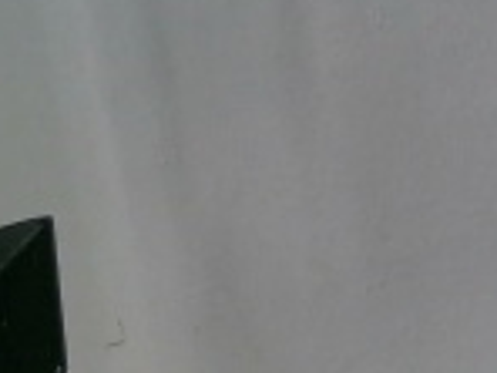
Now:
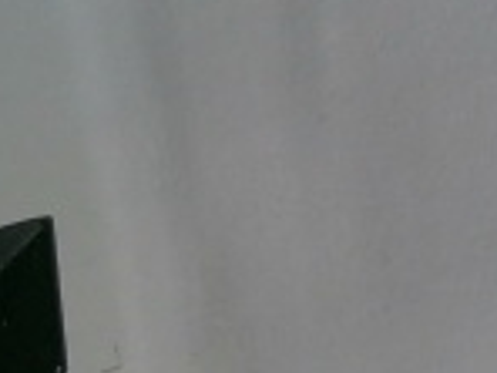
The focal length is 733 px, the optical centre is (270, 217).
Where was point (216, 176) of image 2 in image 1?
[218, 155]
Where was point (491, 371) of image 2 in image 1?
[487, 347]
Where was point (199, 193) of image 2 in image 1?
[201, 171]
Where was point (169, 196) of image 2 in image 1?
[172, 174]
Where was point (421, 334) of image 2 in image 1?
[418, 310]
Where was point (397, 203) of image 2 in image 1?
[395, 181]
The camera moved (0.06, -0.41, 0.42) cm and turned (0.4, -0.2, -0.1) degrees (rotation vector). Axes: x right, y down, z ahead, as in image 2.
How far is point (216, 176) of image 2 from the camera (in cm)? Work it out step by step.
In image 1: (218, 155)
Lens distortion: small
Without the rotation = (218, 155) rotated by (-0.4, 0.2, 0.1) degrees = (221, 160)
Shift in y = 160 - 176 = -16 px
Pixels from centre = 160 - 217 = -57 px
Depth = (focal length * move down - pixels from centre * move ahead) / shift = (733 * (-0.41) - (-57) * 0.42) / (-16) = (-300.53 - (-23.94)) / (-16) = -276.59 / (-16) = 17.3 cm
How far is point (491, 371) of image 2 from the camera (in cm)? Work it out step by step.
In image 1: (487, 347)
Lens distortion: small
Without the rotation = (487, 347) rotated by (-0.4, 0.2, 0.1) degrees = (490, 353)
Shift in y = 353 - 371 = -18 px
Pixels from centre = 353 - 217 = 136 px
Depth = (focal length * move down - pixels from centre * move ahead) / shift = (733 * (-0.41) - 136 * 0.42) / (-18) = (-300.53 - 57.12) / (-18) = -357.65 / (-18) = 19.9 cm
